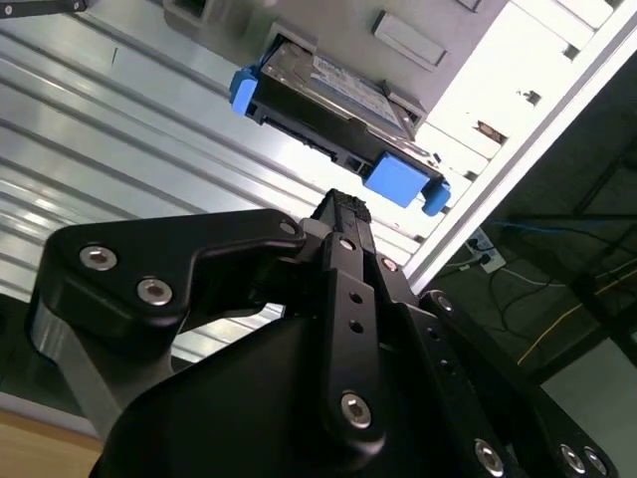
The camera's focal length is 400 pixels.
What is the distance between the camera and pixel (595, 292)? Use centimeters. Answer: 134.9
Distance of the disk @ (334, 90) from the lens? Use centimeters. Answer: 21.2
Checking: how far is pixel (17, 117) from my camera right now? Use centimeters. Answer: 34.1
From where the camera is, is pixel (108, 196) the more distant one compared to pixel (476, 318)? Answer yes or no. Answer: no
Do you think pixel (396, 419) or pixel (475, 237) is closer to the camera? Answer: pixel (396, 419)
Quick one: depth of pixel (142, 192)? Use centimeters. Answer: 37.9
